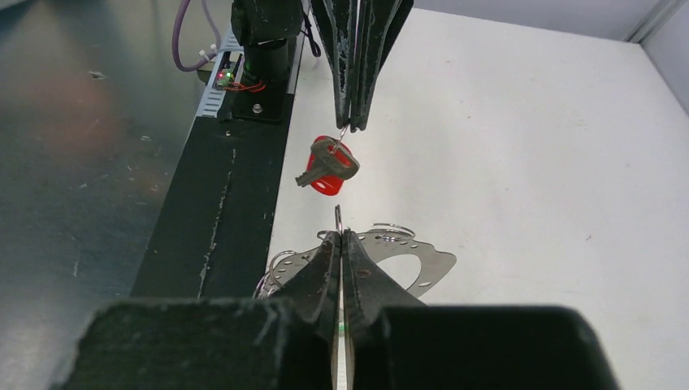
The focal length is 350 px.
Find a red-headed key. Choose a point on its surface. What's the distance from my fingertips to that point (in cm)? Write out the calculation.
Where the fingertips would meet: at (341, 240), depth ≈ 14.9 cm
Red-headed key: at (331, 166), depth ≈ 16.3 cm
Forward = object depth − fingertip depth = 16.3 − 14.9 = 1.4 cm
Right of the fingertips ≈ -0.5 cm
Down from the fingertips ≈ -3.2 cm
Distance = √(forward² + right² + down²) = √(1.4² + (-0.5)² + (-3.2)²) = 3.5 cm
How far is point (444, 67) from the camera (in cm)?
60.4
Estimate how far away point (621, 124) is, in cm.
58.2
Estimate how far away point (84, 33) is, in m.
0.536
